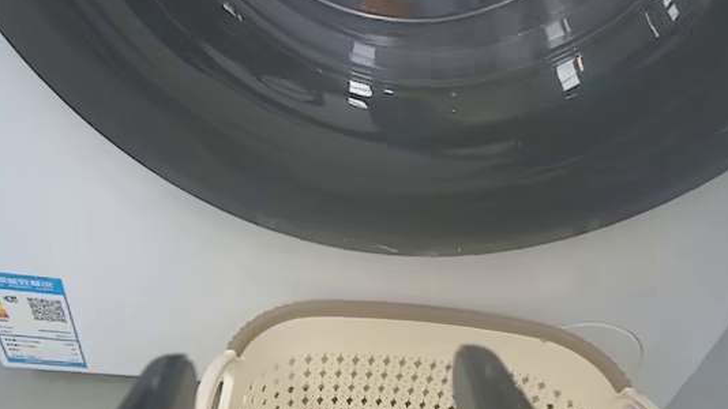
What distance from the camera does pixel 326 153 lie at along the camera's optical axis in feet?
1.19

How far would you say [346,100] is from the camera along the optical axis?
0.36 m

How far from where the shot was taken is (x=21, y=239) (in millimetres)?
435

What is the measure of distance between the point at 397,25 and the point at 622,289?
0.25m

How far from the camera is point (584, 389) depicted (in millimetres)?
469

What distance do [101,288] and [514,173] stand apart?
0.974 feet

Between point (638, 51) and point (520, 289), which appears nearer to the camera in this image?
point (638, 51)

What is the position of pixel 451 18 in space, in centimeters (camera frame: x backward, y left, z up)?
(-36.1, -4.7, 9.8)

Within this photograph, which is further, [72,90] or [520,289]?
[520,289]

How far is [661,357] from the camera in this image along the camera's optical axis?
0.52 metres

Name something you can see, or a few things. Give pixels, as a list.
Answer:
- glass bowl (426, 48)

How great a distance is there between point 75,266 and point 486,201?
11.14 inches

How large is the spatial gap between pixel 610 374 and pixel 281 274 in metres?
0.23

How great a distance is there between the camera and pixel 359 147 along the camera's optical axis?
36.2 centimetres

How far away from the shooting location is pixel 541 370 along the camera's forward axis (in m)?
0.49

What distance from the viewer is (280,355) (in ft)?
1.54

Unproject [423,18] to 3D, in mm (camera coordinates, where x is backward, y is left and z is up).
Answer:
(-361, -32, 98)
